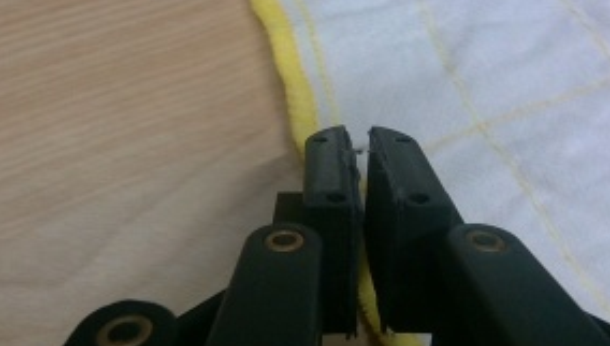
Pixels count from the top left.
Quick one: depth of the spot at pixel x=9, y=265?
105 millimetres

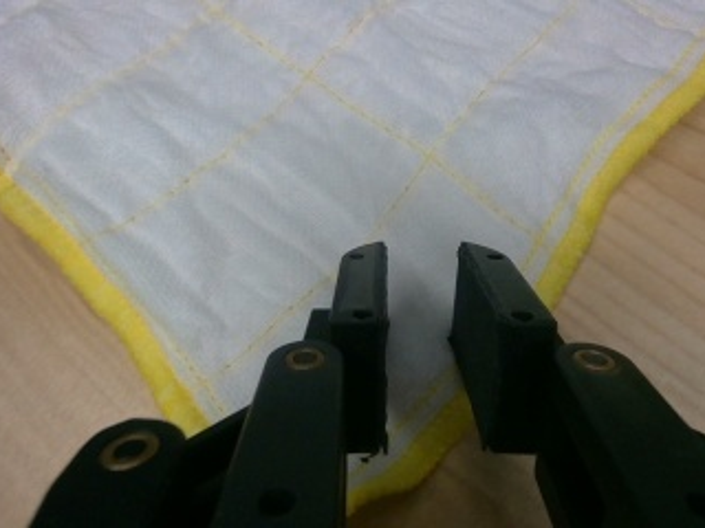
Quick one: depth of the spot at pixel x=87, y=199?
136 millimetres

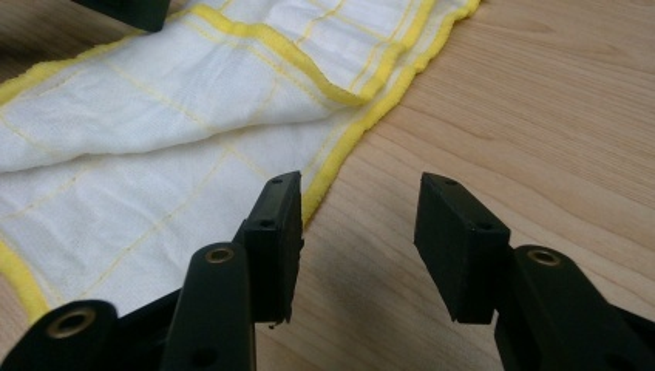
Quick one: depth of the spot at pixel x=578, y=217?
129 millimetres

